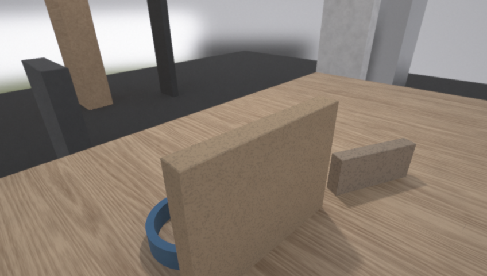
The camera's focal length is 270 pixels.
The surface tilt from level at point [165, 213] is 90 degrees.
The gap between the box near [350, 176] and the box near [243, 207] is 1.2 inches.
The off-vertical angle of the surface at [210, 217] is 0 degrees.
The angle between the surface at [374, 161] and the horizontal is 90 degrees.
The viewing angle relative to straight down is 63 degrees.
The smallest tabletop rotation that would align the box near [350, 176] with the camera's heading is 70 degrees.
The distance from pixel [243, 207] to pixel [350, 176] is 7.3 inches.
